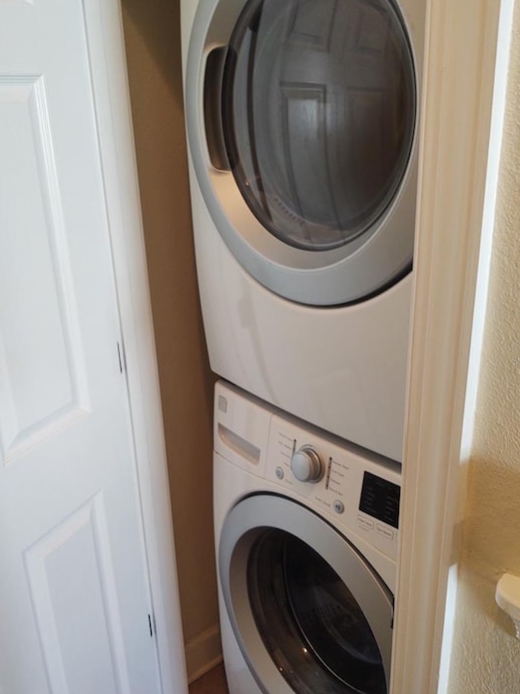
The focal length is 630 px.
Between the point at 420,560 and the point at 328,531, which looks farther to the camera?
the point at 328,531

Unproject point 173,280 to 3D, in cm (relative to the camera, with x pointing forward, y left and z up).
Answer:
(127, 18, 14)

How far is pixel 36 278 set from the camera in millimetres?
931

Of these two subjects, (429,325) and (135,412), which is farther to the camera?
(135,412)

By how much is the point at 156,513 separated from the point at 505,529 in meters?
0.87

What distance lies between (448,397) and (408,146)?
344 mm

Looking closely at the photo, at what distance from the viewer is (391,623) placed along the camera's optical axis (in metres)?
0.94

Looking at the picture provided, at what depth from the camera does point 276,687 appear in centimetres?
126

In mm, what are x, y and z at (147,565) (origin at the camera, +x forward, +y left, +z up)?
(1304, 237, -458)

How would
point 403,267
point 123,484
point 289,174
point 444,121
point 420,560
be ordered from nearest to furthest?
point 444,121, point 420,560, point 403,267, point 289,174, point 123,484

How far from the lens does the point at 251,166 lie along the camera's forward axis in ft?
3.24

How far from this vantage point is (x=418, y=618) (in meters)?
0.66

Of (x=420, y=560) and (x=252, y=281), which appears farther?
(x=252, y=281)

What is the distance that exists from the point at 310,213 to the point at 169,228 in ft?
1.33

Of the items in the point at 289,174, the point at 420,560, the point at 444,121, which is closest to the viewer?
the point at 444,121

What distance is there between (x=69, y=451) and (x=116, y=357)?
0.19 m

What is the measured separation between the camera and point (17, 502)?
939 millimetres

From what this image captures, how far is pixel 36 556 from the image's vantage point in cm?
99

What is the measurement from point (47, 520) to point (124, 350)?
0.32m

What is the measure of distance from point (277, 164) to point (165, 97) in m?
0.36

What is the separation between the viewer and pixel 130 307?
1.14 meters

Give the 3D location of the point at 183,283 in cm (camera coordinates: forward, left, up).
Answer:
(129, 16, 13)

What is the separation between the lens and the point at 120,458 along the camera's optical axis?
117cm
